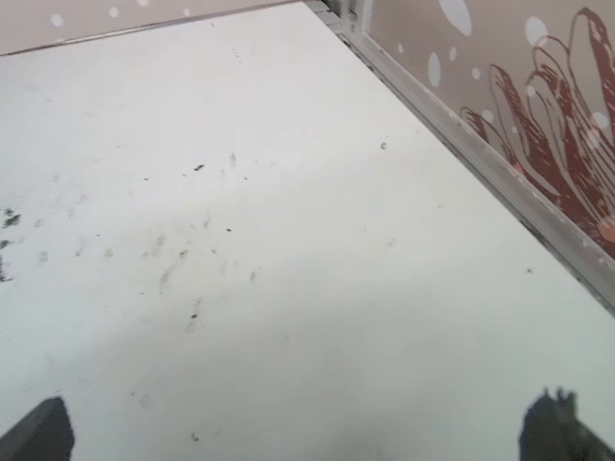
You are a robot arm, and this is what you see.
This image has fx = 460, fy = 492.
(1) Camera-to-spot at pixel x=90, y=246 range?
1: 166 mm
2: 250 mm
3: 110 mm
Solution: 2
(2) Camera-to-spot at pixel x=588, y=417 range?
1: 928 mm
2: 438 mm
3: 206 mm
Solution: 3
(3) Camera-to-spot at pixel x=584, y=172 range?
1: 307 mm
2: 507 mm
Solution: 1
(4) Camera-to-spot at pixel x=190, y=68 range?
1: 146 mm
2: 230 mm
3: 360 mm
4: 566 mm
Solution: 3
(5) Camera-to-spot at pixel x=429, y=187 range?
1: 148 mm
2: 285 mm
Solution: 2
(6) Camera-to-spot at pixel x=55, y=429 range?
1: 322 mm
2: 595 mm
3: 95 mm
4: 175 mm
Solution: 3
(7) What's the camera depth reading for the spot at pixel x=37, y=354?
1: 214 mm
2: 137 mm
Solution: 1
